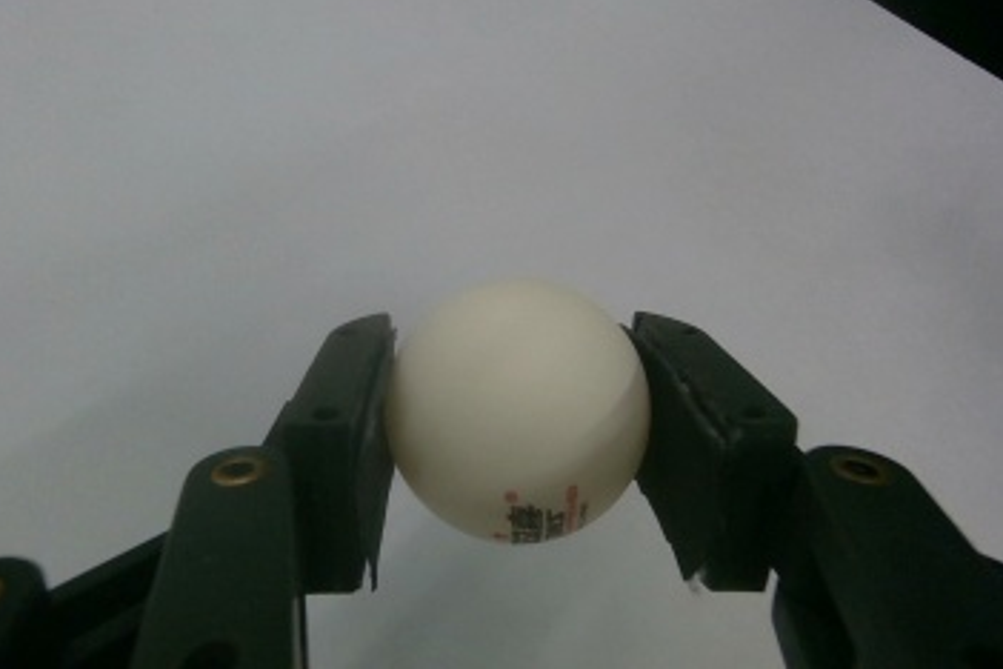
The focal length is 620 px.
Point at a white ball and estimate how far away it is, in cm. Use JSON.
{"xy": [515, 407], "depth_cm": 6.7}
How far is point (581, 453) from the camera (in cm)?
6.8
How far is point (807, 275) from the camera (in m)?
0.245
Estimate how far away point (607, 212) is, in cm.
24.1
